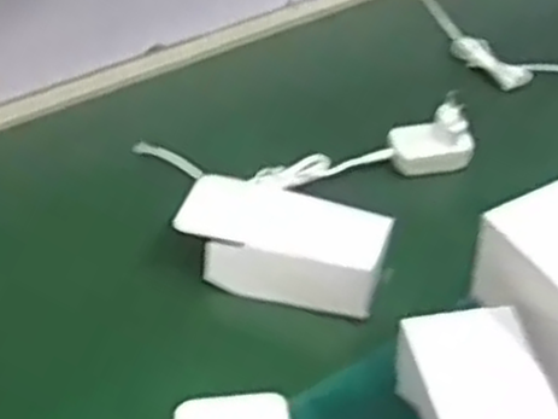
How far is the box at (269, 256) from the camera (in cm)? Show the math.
Edges: (172, 220), (380, 273)
Real span ≈ 15.4 cm
Span in pixels = √((380 − 172)² + (273 − 220)²) = 215 px
Focal length ≈ 950 px
Distance = focal length × real span ÷ span in pixels = 950 × 15.4 ÷ 215 = 68.0 cm
